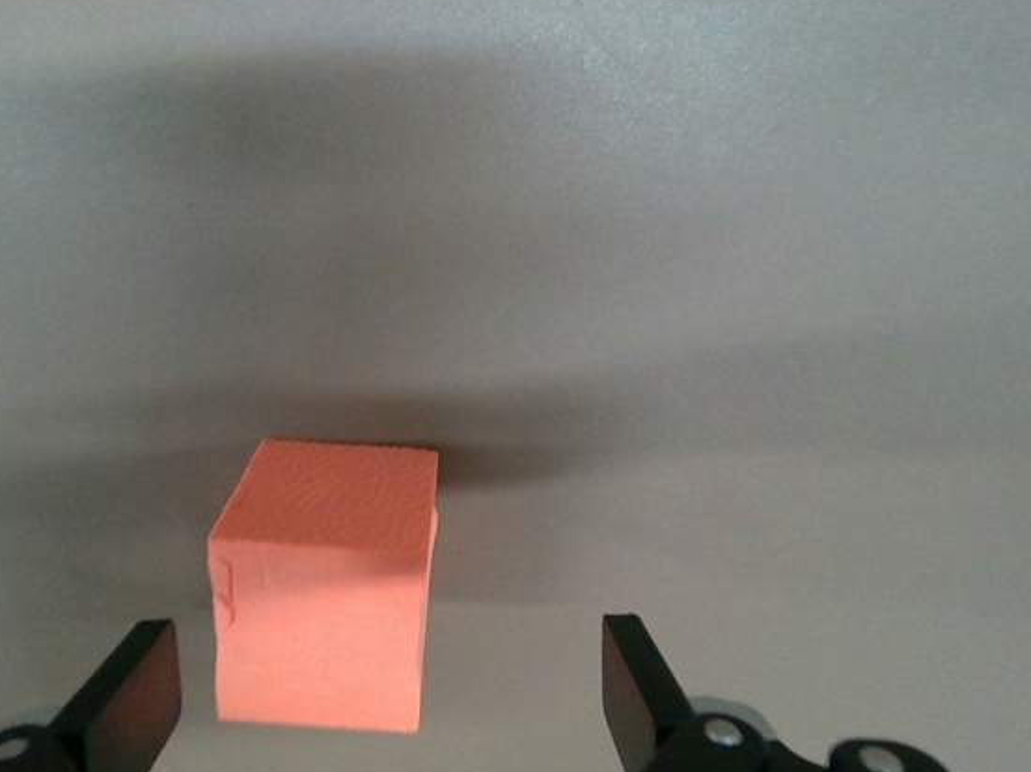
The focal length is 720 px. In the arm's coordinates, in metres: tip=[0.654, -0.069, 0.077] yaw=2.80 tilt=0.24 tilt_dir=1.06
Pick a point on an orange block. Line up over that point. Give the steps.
Orange block: pixel (319, 545)
Spot straight below the gripper: (406, 512)
Error right in the image ~ -0.023 m
Error up in the image ~ -0.003 m
Image right, in the arm's axes = (cos(yaw), sin(yaw)) = (cos(2.80), sin(2.80)) = (-0.942, 0.335)
Image up, in the arm's axes = (-sin(yaw), cos(yaw)) = (-0.335, -0.942)
Move = error right * image right + error up * image up = -0.023 * (-0.942, 0.335) + (-0.003) * (-0.335, -0.942) = (0.023, -0.005) m
Target = tip + move = (0.654, -0.069) + (0.023, -0.005) = (0.677, -0.074) m
Distance to move = sqrt(0.023**2 + (-0.005)**2) = 0.024 m
Already lined up (within 0.02 m)? 0.024 >= 0.02, so no
